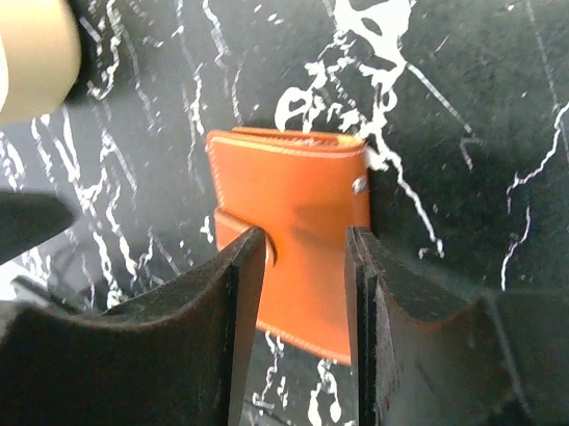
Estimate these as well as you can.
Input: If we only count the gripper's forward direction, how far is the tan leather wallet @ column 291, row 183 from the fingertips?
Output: About 24 mm.
